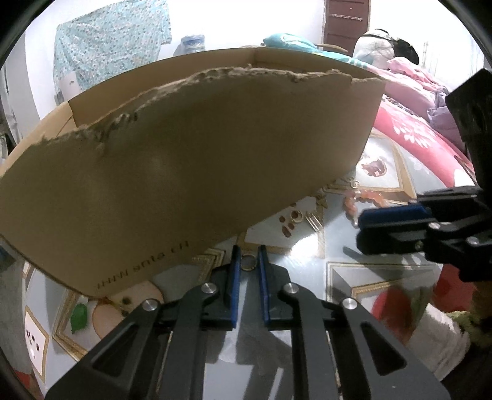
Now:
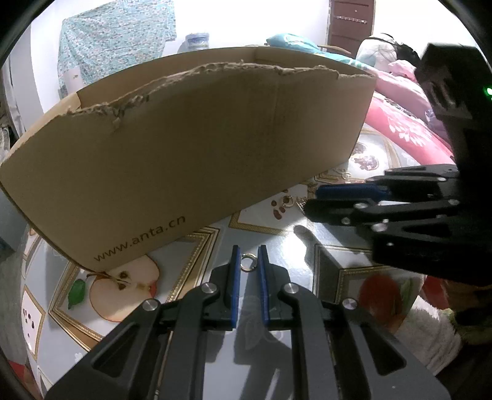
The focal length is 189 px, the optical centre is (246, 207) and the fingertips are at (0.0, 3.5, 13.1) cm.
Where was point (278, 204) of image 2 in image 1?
[286, 220]
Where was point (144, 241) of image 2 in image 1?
[145, 267]
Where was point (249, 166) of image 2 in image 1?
[256, 184]
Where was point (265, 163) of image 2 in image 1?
[273, 179]
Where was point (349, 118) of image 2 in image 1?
[360, 124]
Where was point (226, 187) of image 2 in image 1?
[231, 208]
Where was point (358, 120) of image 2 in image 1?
[368, 126]
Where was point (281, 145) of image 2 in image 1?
[290, 159]
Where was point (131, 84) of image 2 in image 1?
[127, 92]
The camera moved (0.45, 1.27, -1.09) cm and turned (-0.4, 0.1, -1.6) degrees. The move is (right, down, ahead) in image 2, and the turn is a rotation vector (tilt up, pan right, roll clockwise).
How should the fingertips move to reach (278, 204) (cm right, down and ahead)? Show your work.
In image 1: (286, 220)
Lens distortion: small
Corrected for the turn = (286, 220) rotated by (0.4, -0.1, 1.6) degrees = (285, 220)
Disparity in y = 220 - 204 = 16 px
Pixels from centre = 220 - 207 = 13 px
Depth = (focal length * move down - pixels from centre * move ahead) / disparity = (189 * 1.27 - 13 * (-1.09)) / 16 = (240.03 - (-14.17)) / 16 = 254.2 / 16 = 15.9 cm
Right of the camera = (x - centre x) * depth / focal length = (278 - 246) * 15.9 / 189 = 2.7 cm
Down from the camera = (y - centre y) * depth / focal length = (204 - 207) * 15.9 / 189 = -0.3 cm
Offset = (right, down, depth) - fingertips = (2.7, -0.3, 15.9) - (0.0, 3.5, 13.1) = (2.7, -3.8, 2.8) cm
Would the fingertips close on that exact spot? no
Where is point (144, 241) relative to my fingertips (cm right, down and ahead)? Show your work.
In image 1: (145, 267)
Lens distortion: too large to triangulate
Estimated depth ≈ 11.5 cm
Right of the camera ≈ -7.0 cm
Down from the camera ≈ 2.3 cm
Offset = (right, down, depth) - fingertips = (-7.0, 2.3, 11.5) - (0.0, 3.5, 13.1) = (-7.0, -1.2, -1.6) cm
Would the fingertips close on that exact spot? no
